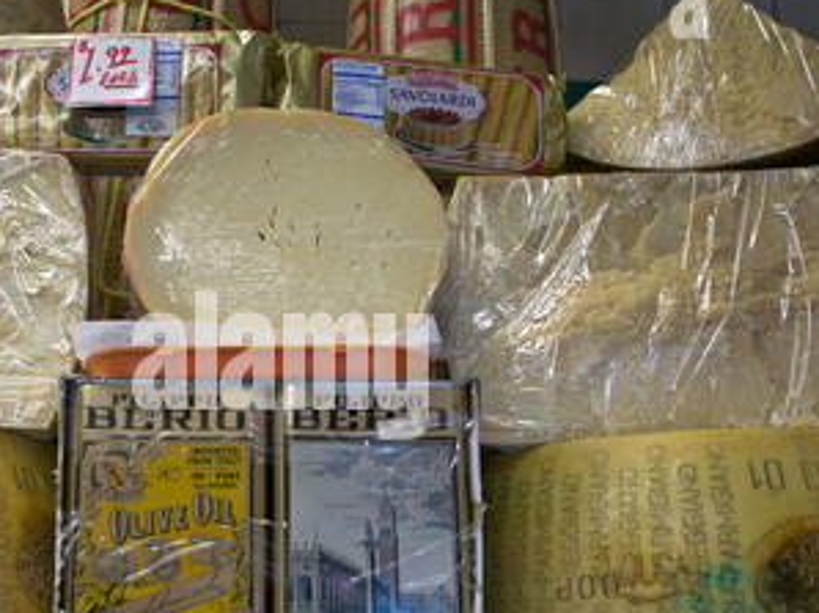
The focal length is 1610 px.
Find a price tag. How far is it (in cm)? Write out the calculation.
Pixel: (111, 72)
Endpoints: (70, 81), (152, 61)
Size in the image = sqrt((152 - 70)**2 + (81 - 61)**2) = 84 px
True size ~ 7.4 cm
Distance from the camera = focal length * true size / size in the image = 1610 * 7.4 / 84 = 141.8 cm
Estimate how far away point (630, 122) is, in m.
1.447
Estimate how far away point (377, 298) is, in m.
1.254
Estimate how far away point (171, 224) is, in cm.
126.1
